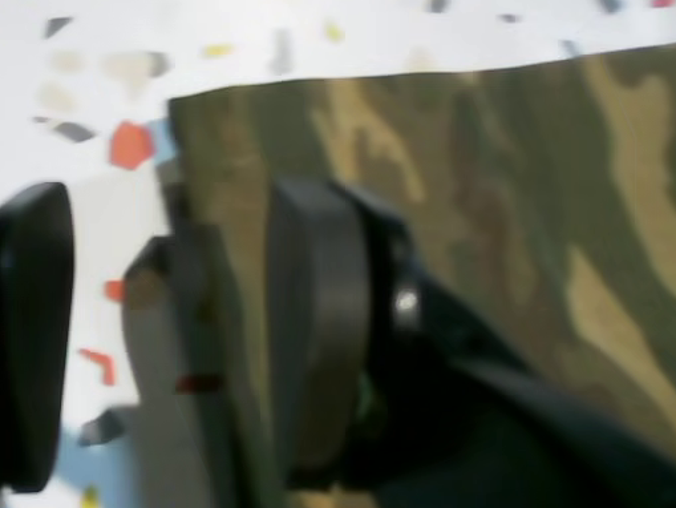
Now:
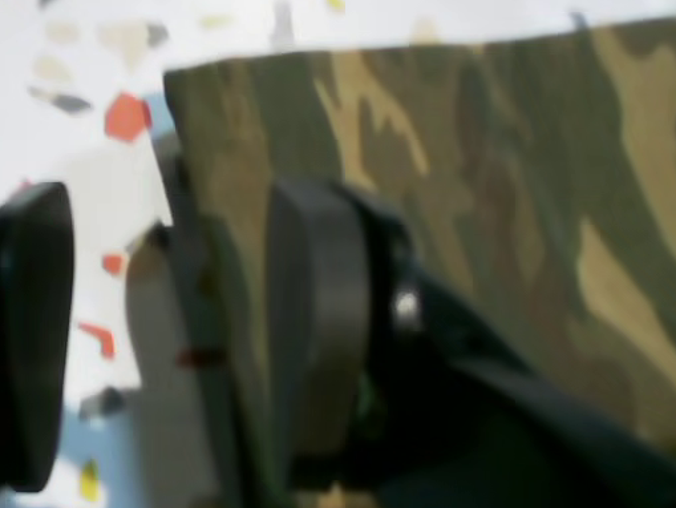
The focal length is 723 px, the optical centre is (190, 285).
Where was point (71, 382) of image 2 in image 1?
[69, 406]
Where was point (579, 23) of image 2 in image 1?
[571, 53]
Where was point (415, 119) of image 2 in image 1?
[409, 146]
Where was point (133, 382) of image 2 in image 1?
[132, 407]
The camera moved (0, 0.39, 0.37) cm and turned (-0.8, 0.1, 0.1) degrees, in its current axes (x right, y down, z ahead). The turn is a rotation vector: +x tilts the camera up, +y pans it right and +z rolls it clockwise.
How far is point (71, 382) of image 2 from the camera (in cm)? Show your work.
Same point in image 1: (69, 406)
Lens distortion: small
With the camera's turn undone = (69, 406) rotated by (0.8, -0.1, -0.1) degrees = (68, 396)
Disparity in y = 396 - 382 = 14 px
Pixels from centre = 396 - 285 = 111 px
Depth = (focal length * move down - pixels from centre * move ahead) / disparity = (723 * 0.39 - 111 * 0.37) / 14 = (281.97 - 41.07) / 14 = 240.9 / 14 = 17.2 cm
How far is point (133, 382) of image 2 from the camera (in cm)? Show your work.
Same point in image 1: (132, 407)
Lens distortion: small
With the camera's turn undone = (132, 407) rotated by (0.8, -0.1, -0.1) degrees = (131, 397)
Disparity in y = 397 - 382 = 15 px
Pixels from centre = 397 - 285 = 112 px
Depth = (focal length * move down - pixels from centre * move ahead) / disparity = (723 * 0.39 - 112 * 0.37) / 15 = (281.97 - 41.44) / 15 = 240.53 / 15 = 16.0 cm
